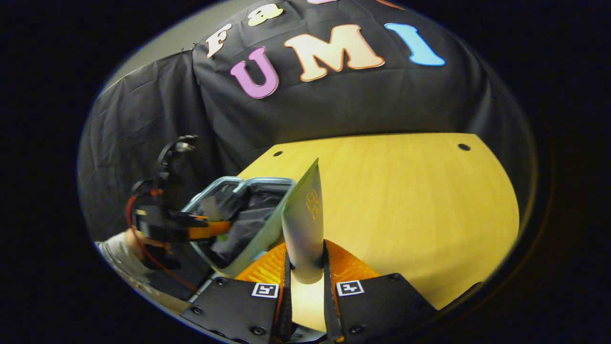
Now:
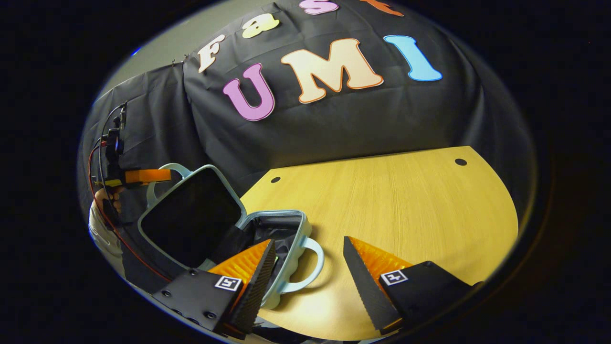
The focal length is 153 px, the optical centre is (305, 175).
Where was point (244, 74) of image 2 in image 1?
[250, 57]
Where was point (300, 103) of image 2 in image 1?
[302, 81]
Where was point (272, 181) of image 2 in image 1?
[274, 155]
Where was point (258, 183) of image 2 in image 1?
[262, 157]
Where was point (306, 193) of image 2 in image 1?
[303, 166]
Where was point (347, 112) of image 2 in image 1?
[347, 90]
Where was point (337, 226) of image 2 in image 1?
[326, 196]
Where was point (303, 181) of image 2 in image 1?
[303, 155]
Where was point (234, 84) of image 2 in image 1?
[240, 66]
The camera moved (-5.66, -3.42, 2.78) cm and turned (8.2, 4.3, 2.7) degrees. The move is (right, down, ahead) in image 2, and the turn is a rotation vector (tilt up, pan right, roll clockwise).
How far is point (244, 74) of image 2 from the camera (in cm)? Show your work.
In image 1: (250, 57)
Lens distortion: too large to triangulate
Estimated depth ≈ 56.4 cm
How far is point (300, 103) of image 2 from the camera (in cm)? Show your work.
In image 1: (302, 81)
Lens distortion: too large to triangulate
Estimated depth ≈ 61.2 cm
